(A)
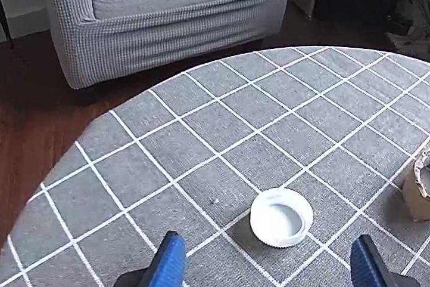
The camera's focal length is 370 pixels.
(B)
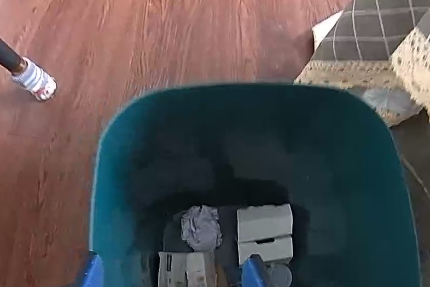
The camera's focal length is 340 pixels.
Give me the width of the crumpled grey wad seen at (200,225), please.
Roughly 5.5cm
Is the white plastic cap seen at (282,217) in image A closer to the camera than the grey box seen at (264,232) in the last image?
Yep
